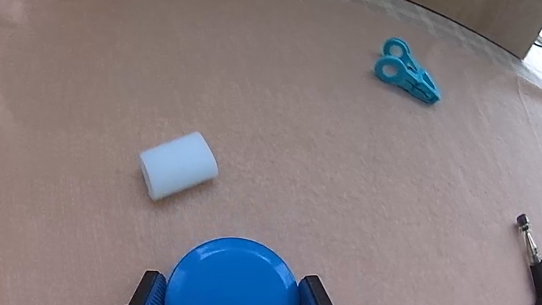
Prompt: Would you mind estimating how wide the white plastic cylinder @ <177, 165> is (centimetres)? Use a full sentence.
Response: Side to side, the width of the white plastic cylinder @ <177, 165> is about 2.1 centimeters.

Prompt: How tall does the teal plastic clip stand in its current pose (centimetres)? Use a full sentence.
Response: As it sits, the teal plastic clip is 2.0 centimeters tall.

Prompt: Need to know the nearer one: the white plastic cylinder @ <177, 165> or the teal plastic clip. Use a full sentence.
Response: Looking at the white plastic cylinder @ <177, 165> and the teal plastic clip, what sits nearer the lens is the white plastic cylinder.

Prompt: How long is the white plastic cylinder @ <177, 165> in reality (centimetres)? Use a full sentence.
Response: The overall length of the white plastic cylinder @ <177, 165> works out to 3.0 centimeters.

